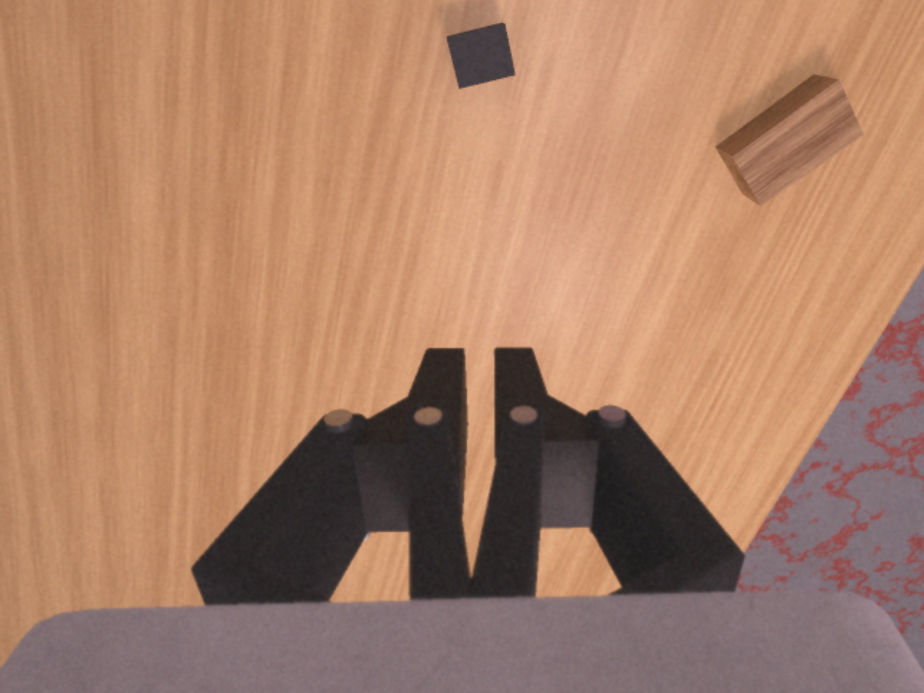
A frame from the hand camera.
Give me the depth of the block at (791, 138). In millimeters, please. Number only.
375
Which gripper-frame move puts the fingers right at pixel (604, 17)? In millimeters, please. Number only. Count right and up and forward as positive.
(+69, +55, +295)
In the hand cam, gripper up or down to aim squarely at the block at (480, 55)?
up
Suppose you drive the end effector forward by 100 millimetres. Would you still come up short of the block at (480, 55)? (yes/no)
Yes
Along the approach direction, how far is pixel (377, 12) past the fingertips? In millimeters, please. Number only.
289
State the lateral offset of the block at (791, 138) with respect to the gripper tips. In millimeters, please. Number only. Positive means right.
+182
Forward distance along the gripper's axis, fingertips to pixel (250, 170)? In millimeters, please. Number only.
283
